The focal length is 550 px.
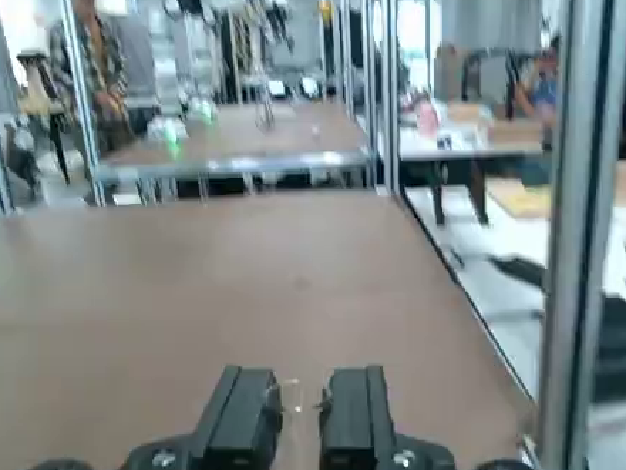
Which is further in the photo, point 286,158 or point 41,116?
point 41,116

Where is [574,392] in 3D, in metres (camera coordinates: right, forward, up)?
(0.253, 0.522, -0.153)

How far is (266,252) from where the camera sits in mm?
1248

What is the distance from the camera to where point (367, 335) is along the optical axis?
860mm

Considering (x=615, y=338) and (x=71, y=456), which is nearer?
(x=71, y=456)

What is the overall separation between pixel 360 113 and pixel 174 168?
1671mm

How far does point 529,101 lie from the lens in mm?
2685

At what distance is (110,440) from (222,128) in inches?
112.28

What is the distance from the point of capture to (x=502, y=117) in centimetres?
270.5

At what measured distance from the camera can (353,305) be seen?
962 mm

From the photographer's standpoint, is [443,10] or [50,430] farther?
[443,10]

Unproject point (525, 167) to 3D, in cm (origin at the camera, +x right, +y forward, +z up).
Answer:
(62.5, 158.2, 19.9)

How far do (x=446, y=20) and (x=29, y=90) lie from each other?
14.023ft

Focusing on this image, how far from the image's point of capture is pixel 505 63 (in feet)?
9.41

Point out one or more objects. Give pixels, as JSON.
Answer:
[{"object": "thin clear tube", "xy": [290, 392]}]

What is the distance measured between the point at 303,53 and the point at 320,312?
16.894 ft

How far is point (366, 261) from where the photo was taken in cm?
115.8

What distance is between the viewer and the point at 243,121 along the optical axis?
3585 millimetres
